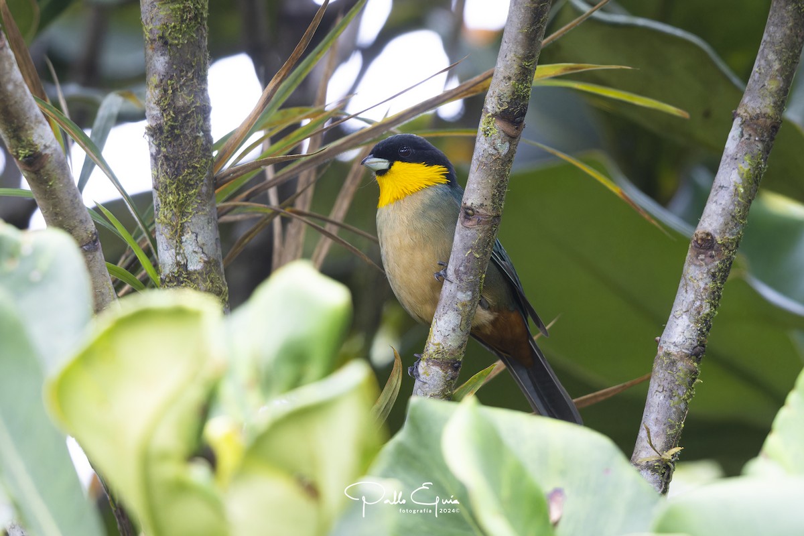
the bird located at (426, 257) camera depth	56.7 cm
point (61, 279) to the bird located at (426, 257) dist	29.0 cm
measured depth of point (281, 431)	27.4 cm
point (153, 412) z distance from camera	27.4 cm
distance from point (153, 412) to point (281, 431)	3.1 cm
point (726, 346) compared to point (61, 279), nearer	point (61, 279)
